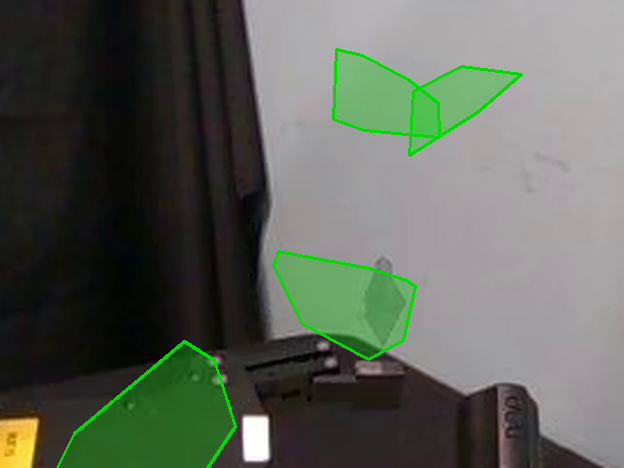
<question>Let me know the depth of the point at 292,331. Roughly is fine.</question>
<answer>909 mm.</answer>
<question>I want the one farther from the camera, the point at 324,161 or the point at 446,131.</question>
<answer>The point at 324,161.</answer>
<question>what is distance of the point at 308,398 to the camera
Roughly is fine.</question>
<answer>323 mm.</answer>
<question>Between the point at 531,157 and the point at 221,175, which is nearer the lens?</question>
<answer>The point at 531,157.</answer>
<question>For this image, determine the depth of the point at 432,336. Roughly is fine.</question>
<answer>686 mm.</answer>
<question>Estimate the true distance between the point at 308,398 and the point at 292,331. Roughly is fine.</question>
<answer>587 mm.</answer>
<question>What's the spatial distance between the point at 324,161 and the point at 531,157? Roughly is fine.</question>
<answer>269 mm.</answer>
